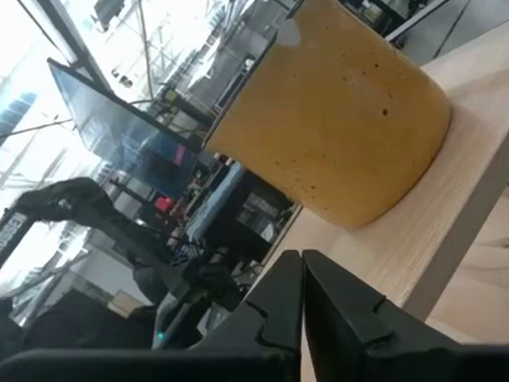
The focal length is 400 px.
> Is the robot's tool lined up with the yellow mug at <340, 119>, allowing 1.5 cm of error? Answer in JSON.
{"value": false}
